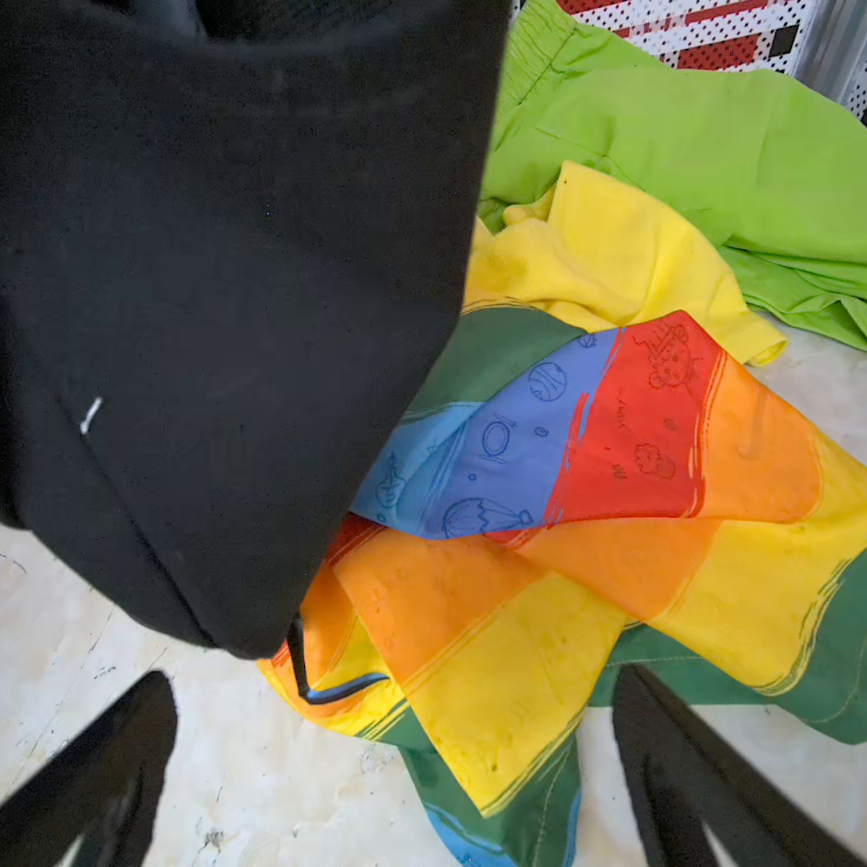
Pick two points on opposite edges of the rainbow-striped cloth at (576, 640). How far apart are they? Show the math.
Physical size ~ 26.9 cm
Opposite edges: (429, 816), (779, 398)
Size in the image = sqrt((779 - 429)**2 + (816 - 398)**2) = 545 px
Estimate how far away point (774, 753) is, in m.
0.239
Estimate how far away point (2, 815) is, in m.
0.065
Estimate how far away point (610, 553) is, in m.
0.210
